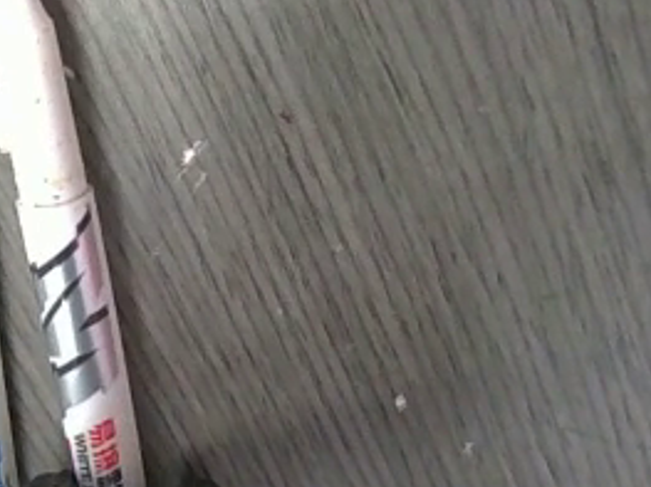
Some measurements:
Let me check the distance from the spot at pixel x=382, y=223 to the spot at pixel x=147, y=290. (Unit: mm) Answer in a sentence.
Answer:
distance from the spot at pixel x=382, y=223 to the spot at pixel x=147, y=290 is roughly 32 millimeters
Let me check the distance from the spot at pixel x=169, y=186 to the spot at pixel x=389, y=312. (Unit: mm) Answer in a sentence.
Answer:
distance from the spot at pixel x=169, y=186 to the spot at pixel x=389, y=312 is roughly 33 millimeters
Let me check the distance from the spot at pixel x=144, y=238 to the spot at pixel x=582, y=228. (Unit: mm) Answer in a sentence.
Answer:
distance from the spot at pixel x=144, y=238 to the spot at pixel x=582, y=228 is roughly 54 millimeters
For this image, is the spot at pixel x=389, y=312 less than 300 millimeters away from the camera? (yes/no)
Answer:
Yes
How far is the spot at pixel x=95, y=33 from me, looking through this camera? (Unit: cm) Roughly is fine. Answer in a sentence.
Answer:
The camera is separated from the spot at pixel x=95, y=33 by 12 centimeters.
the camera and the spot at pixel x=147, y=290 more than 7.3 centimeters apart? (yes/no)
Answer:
Yes
